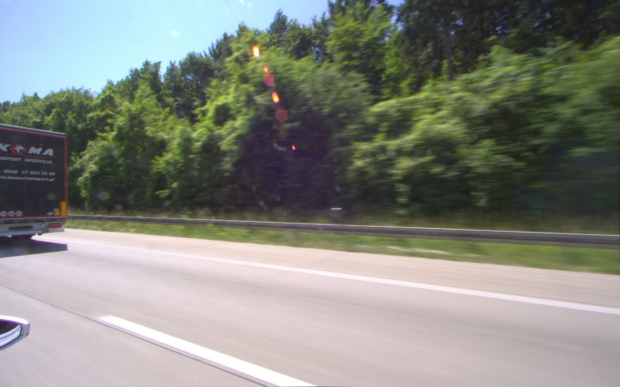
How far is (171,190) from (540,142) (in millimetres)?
19487

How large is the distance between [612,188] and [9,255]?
18884 millimetres

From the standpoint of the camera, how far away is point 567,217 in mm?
11509

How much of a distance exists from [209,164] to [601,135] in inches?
686

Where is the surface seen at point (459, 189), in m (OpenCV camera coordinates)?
(5.82, -0.39, 12.39)

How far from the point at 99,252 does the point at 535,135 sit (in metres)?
15.1

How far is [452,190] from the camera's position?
1247 cm

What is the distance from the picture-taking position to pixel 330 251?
1001cm

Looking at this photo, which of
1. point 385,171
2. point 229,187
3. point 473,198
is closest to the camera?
point 473,198

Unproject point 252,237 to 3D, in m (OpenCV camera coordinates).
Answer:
(-2.26, 1.42, 12.43)

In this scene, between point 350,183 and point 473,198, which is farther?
point 350,183

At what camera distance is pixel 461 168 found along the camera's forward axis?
12.1 metres

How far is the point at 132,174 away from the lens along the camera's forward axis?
2445cm

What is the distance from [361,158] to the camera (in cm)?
1467

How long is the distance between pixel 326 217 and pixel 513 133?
8095mm

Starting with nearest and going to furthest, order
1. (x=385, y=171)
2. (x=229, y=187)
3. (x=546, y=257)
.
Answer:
(x=546, y=257) < (x=385, y=171) < (x=229, y=187)

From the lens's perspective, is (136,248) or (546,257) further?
(136,248)

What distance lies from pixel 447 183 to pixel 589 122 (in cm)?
459

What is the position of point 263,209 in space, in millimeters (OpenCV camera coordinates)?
(-2654, 528, 17714)

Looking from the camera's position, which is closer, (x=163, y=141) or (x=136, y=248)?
(x=136, y=248)

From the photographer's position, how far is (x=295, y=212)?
16092 millimetres

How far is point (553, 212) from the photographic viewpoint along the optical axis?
1086 centimetres

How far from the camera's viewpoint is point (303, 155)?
17.0 m
